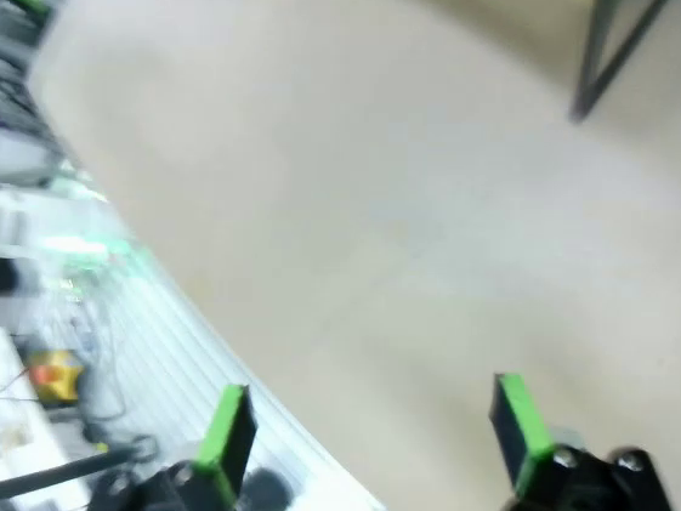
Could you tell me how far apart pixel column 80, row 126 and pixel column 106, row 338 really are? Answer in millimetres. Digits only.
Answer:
389
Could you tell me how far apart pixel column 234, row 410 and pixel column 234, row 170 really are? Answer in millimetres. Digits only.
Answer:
353
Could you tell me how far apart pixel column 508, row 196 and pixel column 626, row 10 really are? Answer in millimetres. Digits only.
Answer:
211
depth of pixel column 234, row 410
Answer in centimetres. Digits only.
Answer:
12.3
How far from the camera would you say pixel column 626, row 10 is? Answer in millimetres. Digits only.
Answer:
280
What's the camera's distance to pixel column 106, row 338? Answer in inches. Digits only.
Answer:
28.9
